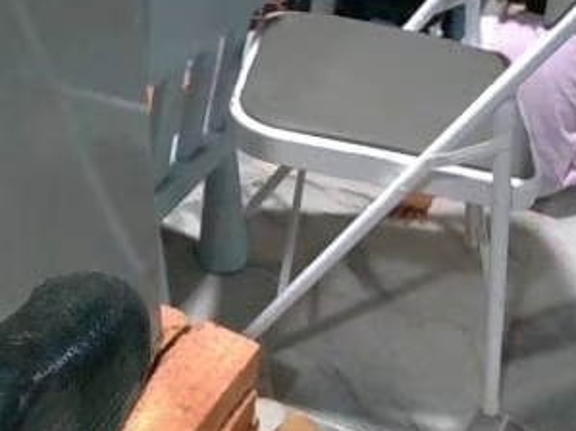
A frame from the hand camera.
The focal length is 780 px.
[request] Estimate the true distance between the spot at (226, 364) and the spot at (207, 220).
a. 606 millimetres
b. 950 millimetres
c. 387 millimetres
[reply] c.
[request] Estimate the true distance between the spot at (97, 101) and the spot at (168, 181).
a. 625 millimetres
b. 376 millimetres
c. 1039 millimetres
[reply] b.
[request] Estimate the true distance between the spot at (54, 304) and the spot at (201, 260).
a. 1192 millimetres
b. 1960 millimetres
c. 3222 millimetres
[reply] a.
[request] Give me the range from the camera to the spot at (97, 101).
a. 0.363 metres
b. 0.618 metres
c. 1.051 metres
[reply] b.
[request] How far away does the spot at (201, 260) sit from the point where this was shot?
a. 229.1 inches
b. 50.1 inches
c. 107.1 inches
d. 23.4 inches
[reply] b.
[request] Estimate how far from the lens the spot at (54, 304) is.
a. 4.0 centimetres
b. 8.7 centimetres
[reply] b.
